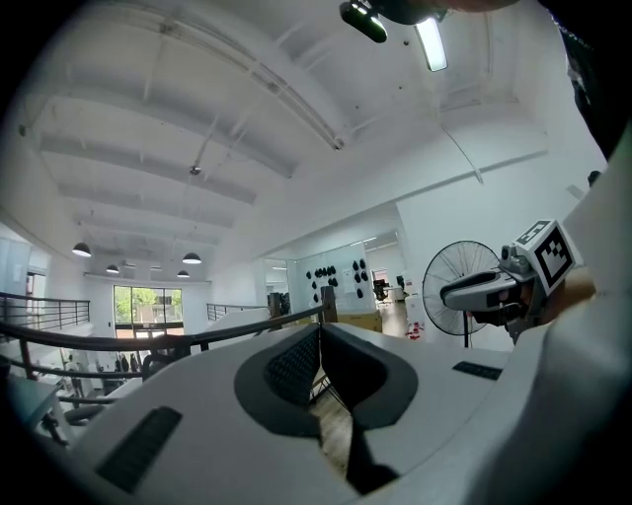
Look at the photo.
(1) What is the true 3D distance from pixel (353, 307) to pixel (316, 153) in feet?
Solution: 12.0
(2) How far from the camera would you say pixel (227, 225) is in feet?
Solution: 14.1
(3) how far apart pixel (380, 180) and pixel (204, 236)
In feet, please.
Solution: 18.7
